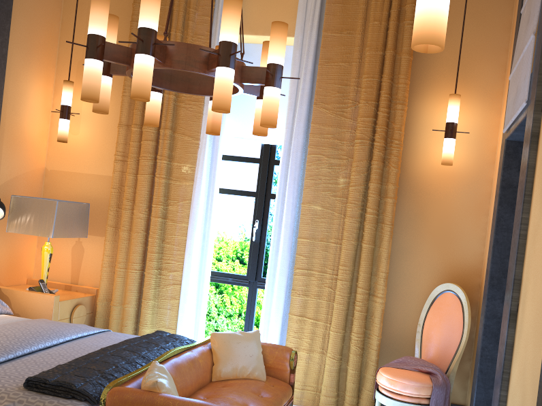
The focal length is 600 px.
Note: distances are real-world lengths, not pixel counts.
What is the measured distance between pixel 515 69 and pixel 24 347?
334 centimetres

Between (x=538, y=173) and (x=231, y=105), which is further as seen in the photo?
(x=231, y=105)

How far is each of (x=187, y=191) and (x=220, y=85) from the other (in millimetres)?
2379

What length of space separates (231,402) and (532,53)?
2.48 m

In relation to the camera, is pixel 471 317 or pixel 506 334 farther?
pixel 471 317

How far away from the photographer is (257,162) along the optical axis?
538 cm

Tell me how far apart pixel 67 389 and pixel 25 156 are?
3.03m

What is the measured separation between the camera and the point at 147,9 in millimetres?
2763

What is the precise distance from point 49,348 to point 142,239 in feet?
5.16

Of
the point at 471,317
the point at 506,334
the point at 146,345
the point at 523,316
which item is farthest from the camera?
the point at 471,317

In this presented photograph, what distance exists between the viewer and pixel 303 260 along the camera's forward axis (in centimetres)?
483

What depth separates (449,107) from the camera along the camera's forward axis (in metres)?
4.52

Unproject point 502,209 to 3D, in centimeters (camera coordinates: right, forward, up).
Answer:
(150, 384, -4)

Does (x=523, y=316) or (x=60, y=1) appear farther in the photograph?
(x=60, y=1)

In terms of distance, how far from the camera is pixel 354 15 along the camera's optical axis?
190 inches

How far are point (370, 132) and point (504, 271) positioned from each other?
1501 mm

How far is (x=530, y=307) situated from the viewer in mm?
2493

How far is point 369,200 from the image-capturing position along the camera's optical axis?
183 inches

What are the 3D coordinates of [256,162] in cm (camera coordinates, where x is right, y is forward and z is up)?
(-13, 538, 35)

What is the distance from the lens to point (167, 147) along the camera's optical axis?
16.8 feet

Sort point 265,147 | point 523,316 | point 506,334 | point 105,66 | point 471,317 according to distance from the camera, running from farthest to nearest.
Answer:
point 265,147 → point 471,317 → point 105,66 → point 506,334 → point 523,316

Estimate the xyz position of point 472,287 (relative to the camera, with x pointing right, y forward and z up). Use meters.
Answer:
(1.57, 4.63, -0.66)

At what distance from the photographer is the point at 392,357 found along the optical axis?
4.75m
